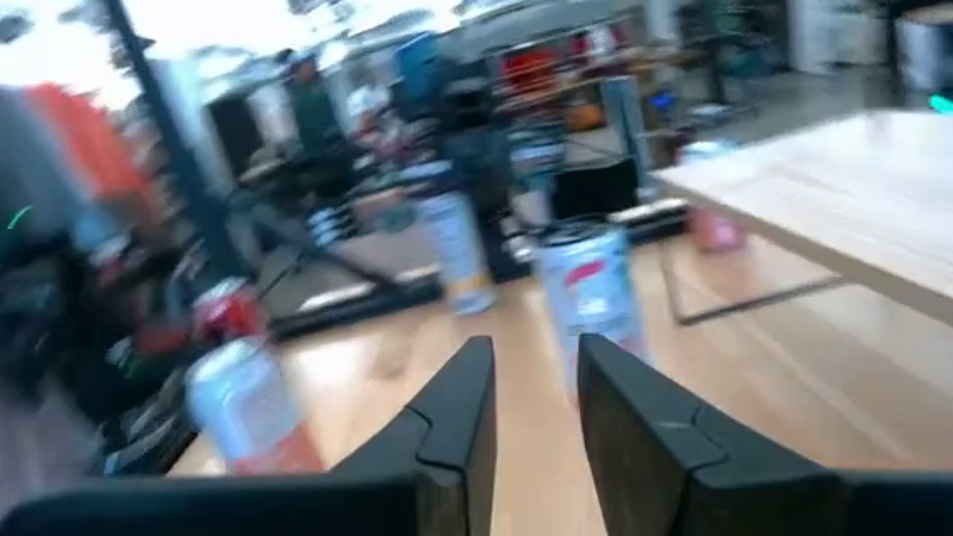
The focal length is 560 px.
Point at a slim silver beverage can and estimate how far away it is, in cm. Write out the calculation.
Location: (443, 209)
Opposite edges: (437, 259), (480, 246)
Span in pixels = √((480 − 437)² + (259 − 246)²) = 45 px
Actual span ≈ 5.3 cm
Distance from the camera = focal length × actual span / span in pixels = 560 × 5.3 / 45 = 66.0 cm
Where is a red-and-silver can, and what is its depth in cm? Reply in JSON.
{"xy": [229, 312], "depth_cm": 61.2}
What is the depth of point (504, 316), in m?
0.647
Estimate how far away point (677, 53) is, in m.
4.072
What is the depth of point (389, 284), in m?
0.786
